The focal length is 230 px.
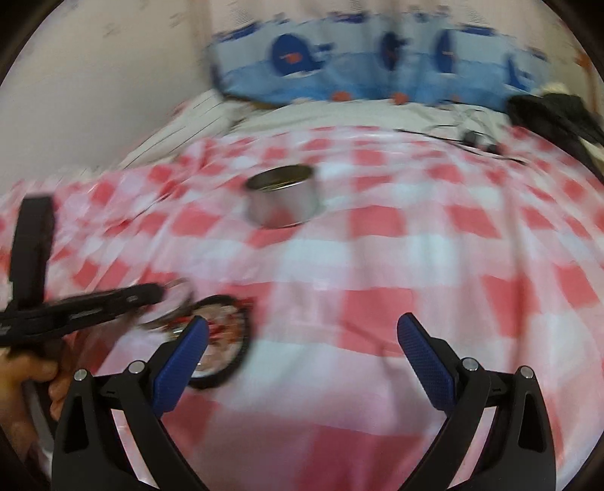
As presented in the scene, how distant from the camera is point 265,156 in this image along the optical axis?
51.5 cm

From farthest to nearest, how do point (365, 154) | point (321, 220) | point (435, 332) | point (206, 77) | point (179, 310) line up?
point (206, 77)
point (365, 154)
point (321, 220)
point (179, 310)
point (435, 332)

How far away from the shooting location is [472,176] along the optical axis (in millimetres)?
258

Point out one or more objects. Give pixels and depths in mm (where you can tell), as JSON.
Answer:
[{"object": "bangle", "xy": [177, 298]}, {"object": "tin", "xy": [283, 202], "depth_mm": 255}]

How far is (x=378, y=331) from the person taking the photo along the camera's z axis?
0.14 m

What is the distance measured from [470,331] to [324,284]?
116 mm

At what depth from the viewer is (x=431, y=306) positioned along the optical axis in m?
0.14

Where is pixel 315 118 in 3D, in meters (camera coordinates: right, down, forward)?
(0.038, -0.458, 0.690)

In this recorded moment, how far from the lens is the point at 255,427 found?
0.10 m

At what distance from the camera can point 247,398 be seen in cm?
11.5

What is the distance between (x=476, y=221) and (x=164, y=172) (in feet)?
2.01

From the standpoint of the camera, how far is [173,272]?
8.35 inches

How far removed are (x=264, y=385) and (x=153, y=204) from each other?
38.2cm

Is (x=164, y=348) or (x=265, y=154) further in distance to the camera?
(x=265, y=154)

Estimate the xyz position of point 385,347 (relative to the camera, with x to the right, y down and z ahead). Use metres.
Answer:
(0.051, 0.059, 0.131)

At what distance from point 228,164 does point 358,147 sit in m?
0.29

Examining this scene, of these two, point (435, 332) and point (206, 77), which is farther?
point (206, 77)

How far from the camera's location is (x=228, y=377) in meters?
0.13
